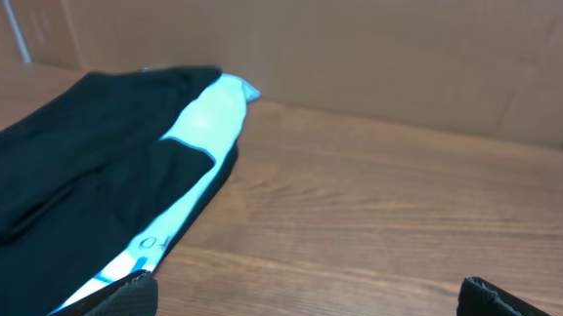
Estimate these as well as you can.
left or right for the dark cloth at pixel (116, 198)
Left.
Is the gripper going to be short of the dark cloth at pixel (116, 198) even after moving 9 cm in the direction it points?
Yep.
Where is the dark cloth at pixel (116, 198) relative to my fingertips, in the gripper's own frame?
17.5 cm to the left; 7.2 cm down; 17.7 cm forward.
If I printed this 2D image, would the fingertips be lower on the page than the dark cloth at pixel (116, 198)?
Yep.
